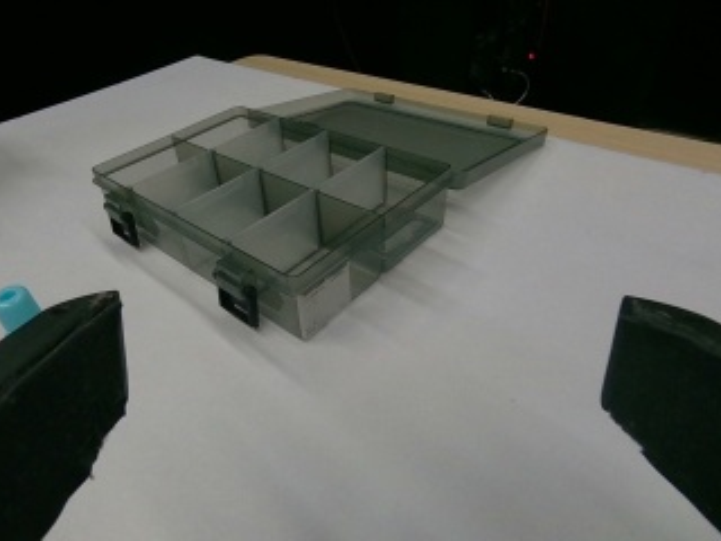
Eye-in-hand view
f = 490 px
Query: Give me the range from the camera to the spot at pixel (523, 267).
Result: Around 27.4 centimetres.
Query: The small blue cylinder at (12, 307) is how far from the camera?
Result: Around 21.6 centimetres.
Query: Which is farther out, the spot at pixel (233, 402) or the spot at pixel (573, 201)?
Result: The spot at pixel (573, 201).
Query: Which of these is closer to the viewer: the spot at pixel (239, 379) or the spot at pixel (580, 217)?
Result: The spot at pixel (239, 379).
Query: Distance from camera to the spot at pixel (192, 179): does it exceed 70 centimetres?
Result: No.
